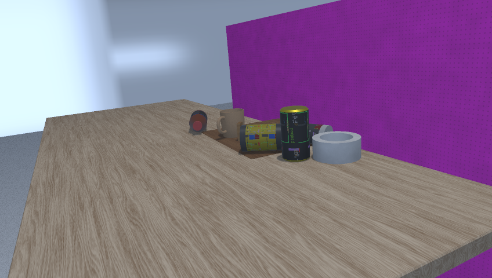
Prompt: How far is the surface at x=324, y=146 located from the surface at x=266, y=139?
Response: 16.0 cm

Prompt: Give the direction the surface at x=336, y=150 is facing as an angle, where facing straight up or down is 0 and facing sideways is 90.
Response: 90 deg

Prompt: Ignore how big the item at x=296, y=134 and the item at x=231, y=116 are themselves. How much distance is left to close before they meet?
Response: 25.1 cm

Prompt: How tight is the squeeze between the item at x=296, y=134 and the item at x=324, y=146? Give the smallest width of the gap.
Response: 0.6 cm

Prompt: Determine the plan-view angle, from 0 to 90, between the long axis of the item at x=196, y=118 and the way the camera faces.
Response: 4 deg

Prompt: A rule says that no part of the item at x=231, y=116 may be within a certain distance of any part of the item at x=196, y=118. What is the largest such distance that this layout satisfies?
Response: 7.4 cm

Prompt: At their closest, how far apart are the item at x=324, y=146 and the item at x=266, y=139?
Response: 4.3 cm

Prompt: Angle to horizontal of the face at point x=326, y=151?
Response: 90 deg

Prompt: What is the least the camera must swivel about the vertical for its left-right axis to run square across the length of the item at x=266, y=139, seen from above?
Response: 81 deg

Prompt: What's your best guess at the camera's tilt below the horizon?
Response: 14 deg

